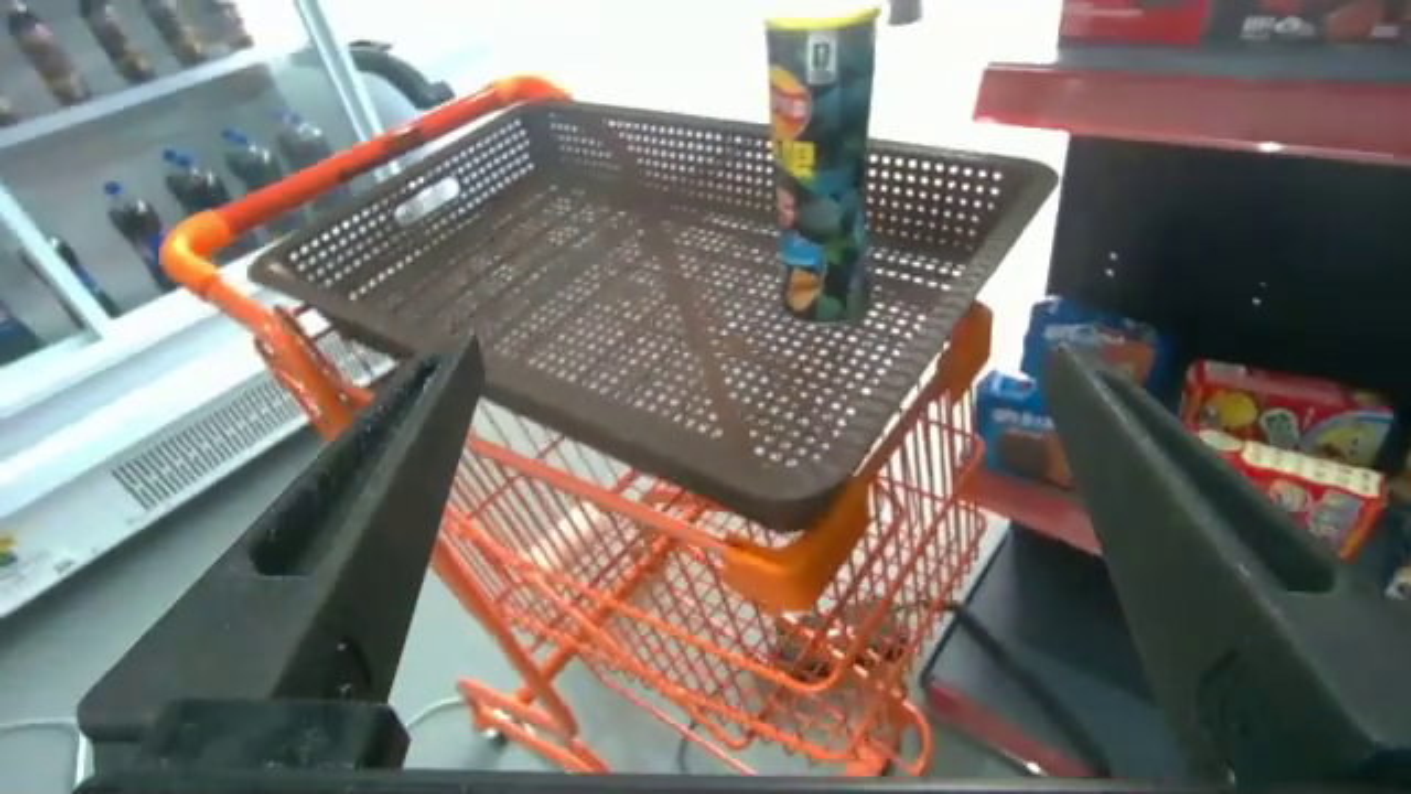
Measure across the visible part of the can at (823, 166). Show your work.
Real size ~ 5.4 cm
Endpoints: (777, 166), (865, 166)
Apparent size = 865 - 777 = 88 px
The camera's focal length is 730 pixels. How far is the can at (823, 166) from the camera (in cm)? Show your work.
Depth = focal length * real size / apparent size = 730 * 5.4 / 88 = 44.8 cm
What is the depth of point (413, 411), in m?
0.108
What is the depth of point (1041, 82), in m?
0.498
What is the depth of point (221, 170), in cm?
141.7
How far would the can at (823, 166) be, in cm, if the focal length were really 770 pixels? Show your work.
Depth = focal length * real size / apparent size = 770 * 5.4 / 88 = 47.2 cm
